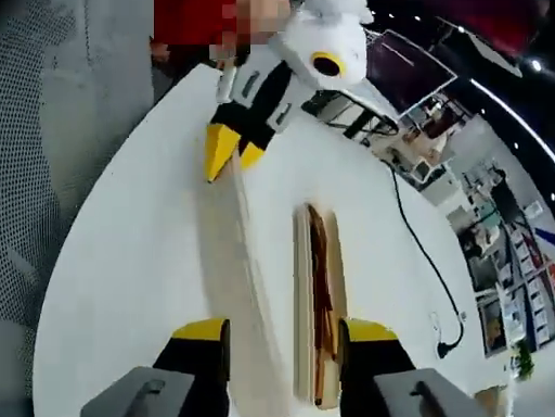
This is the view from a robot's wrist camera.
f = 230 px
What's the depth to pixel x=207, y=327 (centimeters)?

9.3cm, roughly.

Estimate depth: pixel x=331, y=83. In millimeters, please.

About 170mm.

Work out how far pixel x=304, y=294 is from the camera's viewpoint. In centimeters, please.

Estimated at 22.1cm.

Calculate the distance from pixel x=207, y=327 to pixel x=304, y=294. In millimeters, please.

Just about 145mm.

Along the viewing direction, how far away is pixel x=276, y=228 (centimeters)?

It's roughly 26.7cm from the lens.

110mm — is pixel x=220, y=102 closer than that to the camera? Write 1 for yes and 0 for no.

0

